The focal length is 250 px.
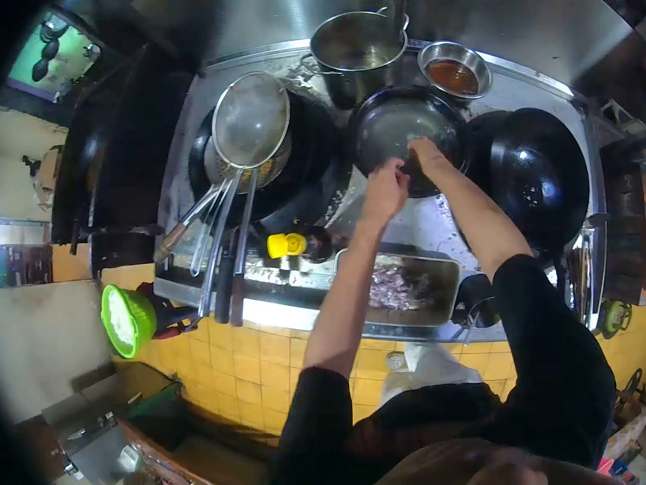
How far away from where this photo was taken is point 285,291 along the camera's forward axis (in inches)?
26.79

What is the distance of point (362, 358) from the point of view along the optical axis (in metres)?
1.269

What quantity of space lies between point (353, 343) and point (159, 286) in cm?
70.8

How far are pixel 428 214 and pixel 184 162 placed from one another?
78.5 centimetres

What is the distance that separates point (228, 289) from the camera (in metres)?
0.527

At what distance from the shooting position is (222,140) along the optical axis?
1.895 feet

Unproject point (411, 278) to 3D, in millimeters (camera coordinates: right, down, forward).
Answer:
(210, 86, 568)

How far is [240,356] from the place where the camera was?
4.689 ft

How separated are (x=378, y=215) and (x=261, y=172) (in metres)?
0.379

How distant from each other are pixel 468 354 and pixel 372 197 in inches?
49.63

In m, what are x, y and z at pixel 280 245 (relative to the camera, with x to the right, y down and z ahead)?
(-0.057, 0.004, 0.328)

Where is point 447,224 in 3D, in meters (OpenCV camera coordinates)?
(0.307, -0.046, 0.566)

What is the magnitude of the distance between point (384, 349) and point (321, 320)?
40.02 inches

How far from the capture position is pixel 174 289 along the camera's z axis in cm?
68.2

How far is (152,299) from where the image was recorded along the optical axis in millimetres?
1000

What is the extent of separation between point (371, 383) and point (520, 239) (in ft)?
4.111

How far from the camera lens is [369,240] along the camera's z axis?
0.372 meters

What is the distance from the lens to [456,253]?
0.558 meters
